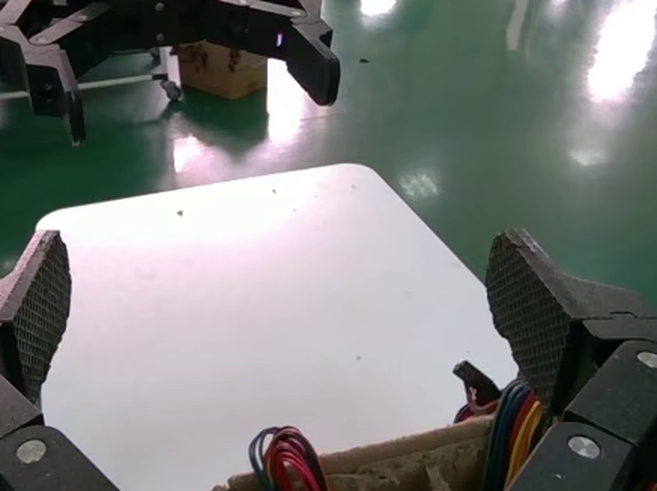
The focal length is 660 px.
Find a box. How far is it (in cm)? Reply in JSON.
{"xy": [226, 72], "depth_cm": 308.9}
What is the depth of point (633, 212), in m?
2.276
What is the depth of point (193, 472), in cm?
63.6
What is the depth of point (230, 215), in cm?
101.8
